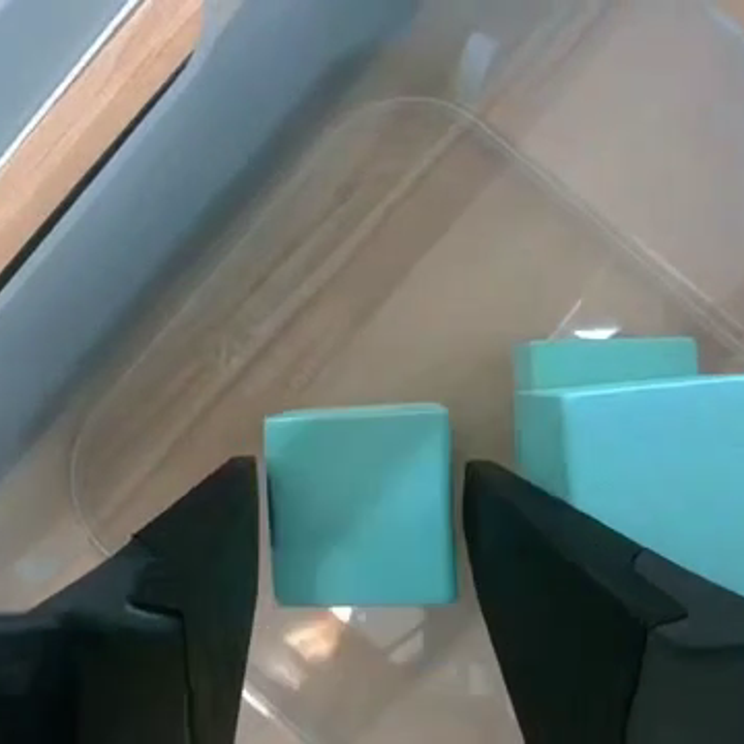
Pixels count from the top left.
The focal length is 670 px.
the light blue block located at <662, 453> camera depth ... 85 mm
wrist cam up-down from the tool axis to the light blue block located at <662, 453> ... 17 mm up
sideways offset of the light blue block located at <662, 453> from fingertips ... 34 mm right
